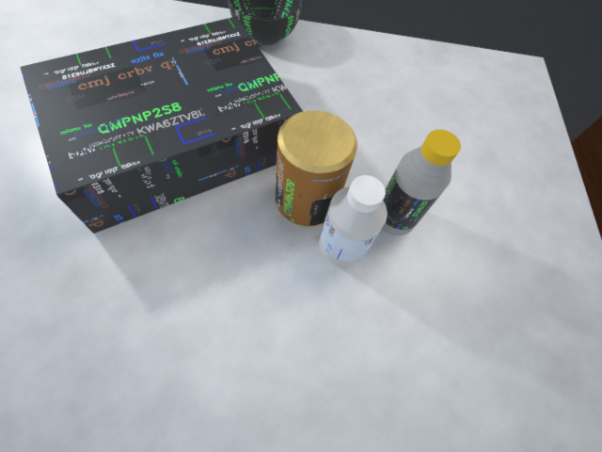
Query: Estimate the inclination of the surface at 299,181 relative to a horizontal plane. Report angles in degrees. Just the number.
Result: 90
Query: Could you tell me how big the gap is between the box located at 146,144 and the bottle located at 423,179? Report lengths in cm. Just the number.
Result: 12
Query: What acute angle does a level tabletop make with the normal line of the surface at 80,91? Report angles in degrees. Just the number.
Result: 90
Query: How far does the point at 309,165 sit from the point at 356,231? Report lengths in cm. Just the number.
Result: 7
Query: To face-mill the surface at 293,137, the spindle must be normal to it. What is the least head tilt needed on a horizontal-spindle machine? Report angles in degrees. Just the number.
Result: 90
